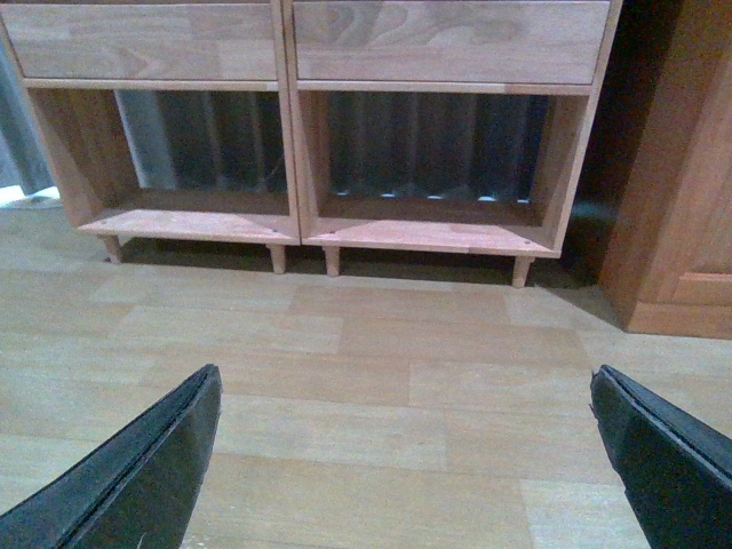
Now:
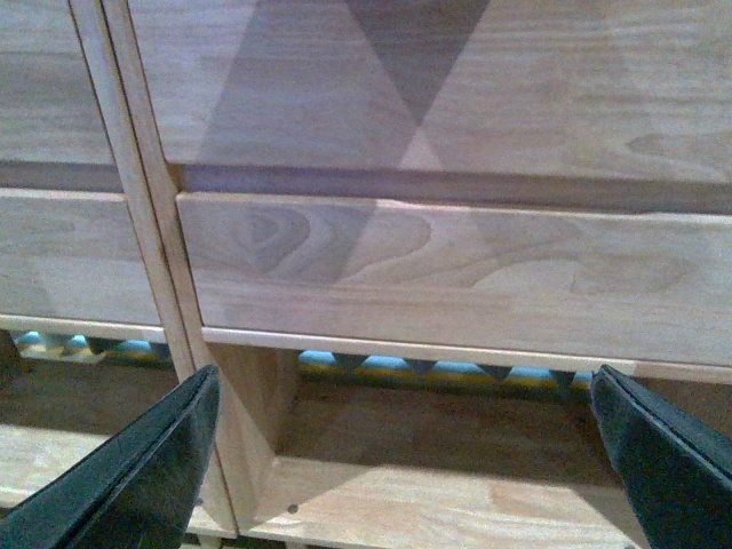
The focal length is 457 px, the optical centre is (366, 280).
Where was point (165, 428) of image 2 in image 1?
on the gripper
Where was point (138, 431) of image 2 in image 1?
on the gripper
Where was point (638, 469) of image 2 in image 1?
on the gripper
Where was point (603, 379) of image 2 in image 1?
on the gripper
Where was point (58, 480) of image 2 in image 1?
on the gripper
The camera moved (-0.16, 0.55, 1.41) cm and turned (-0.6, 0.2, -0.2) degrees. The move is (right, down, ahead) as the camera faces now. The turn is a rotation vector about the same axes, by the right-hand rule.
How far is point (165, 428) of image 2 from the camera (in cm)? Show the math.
Same point in image 1: it moves with the camera, so can't triangulate
Depth ≈ 7.7 cm
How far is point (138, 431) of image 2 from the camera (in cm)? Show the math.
Same point in image 1: it moves with the camera, so can't triangulate
Depth ≈ 7.6 cm
